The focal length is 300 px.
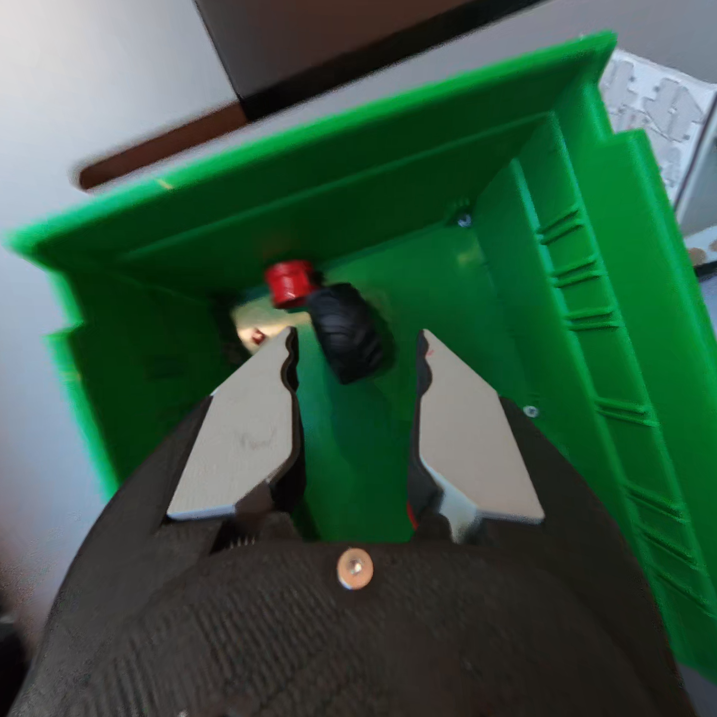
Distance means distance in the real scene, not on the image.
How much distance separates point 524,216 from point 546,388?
0.10 meters

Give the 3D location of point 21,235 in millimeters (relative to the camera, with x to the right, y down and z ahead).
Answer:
(-108, -40, 97)

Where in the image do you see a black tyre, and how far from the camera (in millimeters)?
(351, 334), 157 millimeters

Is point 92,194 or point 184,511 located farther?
point 92,194

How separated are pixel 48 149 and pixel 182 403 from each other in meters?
0.20

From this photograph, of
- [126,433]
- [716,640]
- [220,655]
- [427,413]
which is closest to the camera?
[220,655]

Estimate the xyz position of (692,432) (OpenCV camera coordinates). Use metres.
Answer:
(0.132, 0.029, 0.119)

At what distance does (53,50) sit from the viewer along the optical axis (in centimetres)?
19.5

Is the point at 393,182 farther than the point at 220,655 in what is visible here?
Yes

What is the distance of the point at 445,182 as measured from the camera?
15.5 centimetres

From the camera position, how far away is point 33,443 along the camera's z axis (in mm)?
197

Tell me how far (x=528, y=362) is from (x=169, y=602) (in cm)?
21.1

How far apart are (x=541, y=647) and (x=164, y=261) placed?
16.8cm

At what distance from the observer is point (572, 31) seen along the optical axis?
0.674 feet

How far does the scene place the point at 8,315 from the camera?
0.639 ft

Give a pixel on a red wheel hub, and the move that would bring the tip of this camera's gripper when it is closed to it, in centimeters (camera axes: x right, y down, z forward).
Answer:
[289,285], offset (-3.9, -2.7, 2.0)

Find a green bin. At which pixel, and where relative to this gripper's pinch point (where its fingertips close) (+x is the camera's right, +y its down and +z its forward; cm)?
(388, 163), offset (1.3, -6.6, -2.7)

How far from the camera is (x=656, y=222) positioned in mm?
105

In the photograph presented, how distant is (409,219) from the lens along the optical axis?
0.18 meters

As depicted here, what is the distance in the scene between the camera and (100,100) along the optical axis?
0.20m
